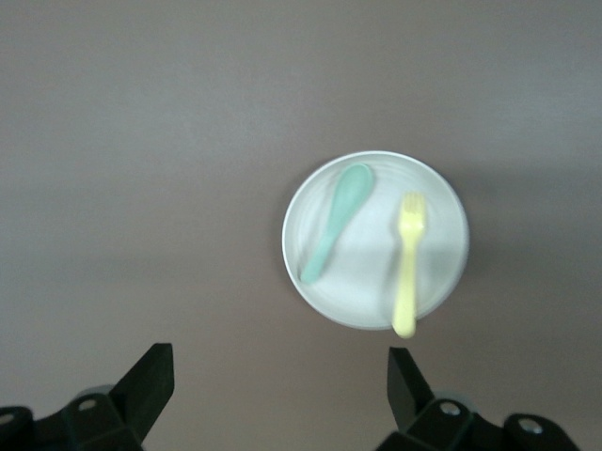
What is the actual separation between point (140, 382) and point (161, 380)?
0.062ft

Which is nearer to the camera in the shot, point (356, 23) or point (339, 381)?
point (356, 23)

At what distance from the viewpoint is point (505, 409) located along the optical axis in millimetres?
448

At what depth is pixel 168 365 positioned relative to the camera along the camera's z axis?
14.7cm

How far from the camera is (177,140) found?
41.3cm

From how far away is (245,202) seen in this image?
0.422 meters

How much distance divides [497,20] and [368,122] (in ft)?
0.528

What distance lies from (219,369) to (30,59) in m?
0.426

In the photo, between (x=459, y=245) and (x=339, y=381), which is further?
(x=339, y=381)

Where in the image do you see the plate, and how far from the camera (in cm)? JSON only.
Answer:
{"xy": [376, 276], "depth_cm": 42.6}

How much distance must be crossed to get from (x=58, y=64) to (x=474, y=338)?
0.576 metres

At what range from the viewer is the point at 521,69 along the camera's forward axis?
37.2 cm

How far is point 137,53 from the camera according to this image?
15.63 inches

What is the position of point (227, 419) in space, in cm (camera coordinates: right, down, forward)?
(-10.2, 25.2, 48.1)

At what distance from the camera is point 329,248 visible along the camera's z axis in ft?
1.363

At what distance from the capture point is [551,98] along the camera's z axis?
1.232ft

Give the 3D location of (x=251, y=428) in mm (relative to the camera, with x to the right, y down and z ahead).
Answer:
(-69, 265, 481)
